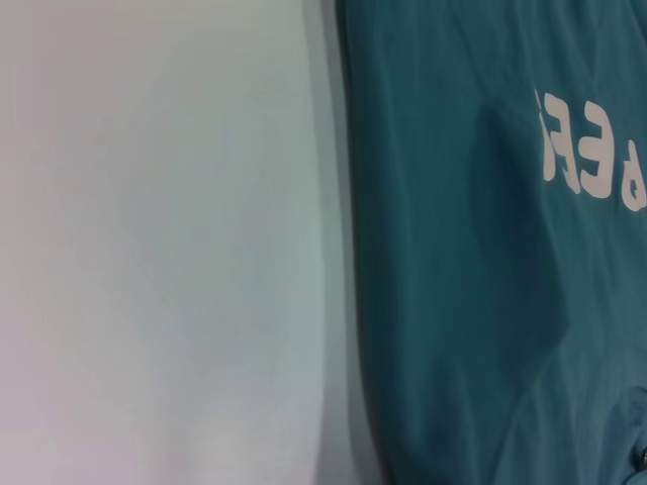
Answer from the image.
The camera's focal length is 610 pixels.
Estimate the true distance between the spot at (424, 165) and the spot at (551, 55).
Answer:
15.8cm.
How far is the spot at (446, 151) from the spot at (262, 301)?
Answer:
11.0cm.
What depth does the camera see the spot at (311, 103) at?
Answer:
19.8cm.
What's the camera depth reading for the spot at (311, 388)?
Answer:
17.9cm.
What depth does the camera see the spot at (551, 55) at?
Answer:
33.7cm.
